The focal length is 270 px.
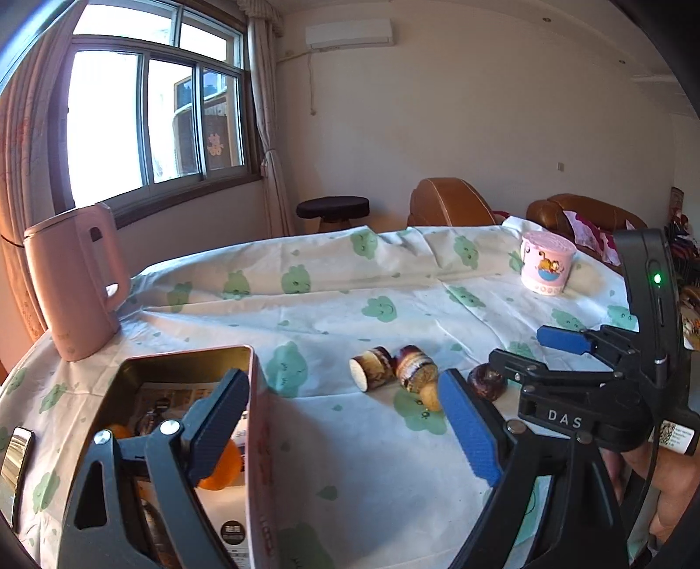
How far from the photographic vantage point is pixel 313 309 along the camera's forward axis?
0.347 m

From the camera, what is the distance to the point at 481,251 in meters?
0.415

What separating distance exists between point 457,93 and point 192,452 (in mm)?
2716

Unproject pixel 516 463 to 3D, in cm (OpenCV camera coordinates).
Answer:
(5.0, 4.7, 5.4)

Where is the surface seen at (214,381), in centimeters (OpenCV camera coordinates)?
(-12.5, 7.9, 23.2)

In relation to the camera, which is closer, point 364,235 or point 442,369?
point 442,369

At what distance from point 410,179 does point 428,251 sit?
211.8cm

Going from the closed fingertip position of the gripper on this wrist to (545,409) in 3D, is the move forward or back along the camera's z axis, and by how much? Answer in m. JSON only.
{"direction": "back", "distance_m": 0.028}

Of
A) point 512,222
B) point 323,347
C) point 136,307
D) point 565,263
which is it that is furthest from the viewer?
point 512,222

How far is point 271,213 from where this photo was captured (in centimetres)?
221.9

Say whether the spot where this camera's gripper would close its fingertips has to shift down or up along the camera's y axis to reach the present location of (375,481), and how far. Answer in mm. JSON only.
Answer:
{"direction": "down", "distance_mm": 88}

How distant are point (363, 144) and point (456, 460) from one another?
2.480 m

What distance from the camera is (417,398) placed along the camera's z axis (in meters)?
0.213

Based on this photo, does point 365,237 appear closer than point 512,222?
Yes

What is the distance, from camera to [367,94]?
1.871 m

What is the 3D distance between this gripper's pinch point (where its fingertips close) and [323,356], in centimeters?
13.6

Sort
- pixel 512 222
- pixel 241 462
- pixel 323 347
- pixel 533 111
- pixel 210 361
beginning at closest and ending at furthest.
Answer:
pixel 241 462, pixel 210 361, pixel 323 347, pixel 512 222, pixel 533 111

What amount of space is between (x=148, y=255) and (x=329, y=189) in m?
1.762

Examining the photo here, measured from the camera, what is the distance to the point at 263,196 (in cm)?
215.5

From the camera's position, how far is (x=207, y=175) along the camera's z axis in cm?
151.9

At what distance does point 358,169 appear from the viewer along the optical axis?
2243 millimetres

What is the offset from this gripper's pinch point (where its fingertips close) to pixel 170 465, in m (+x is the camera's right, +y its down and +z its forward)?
(-0.048, 0.011, -0.078)

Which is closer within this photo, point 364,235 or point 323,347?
point 323,347

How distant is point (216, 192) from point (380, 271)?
1611mm

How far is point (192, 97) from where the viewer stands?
1.203 meters

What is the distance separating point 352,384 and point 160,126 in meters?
1.732

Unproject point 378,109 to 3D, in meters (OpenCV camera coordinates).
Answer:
(0.320, -1.691, 1.926)
